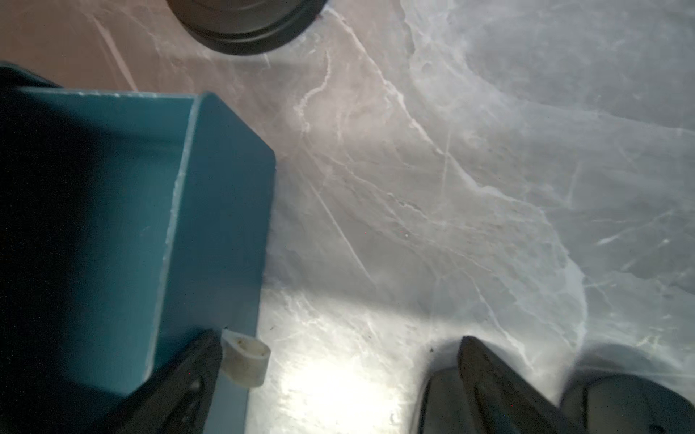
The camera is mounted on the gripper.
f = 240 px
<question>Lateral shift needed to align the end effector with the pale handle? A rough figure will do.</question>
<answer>Left by 0.04m</answer>
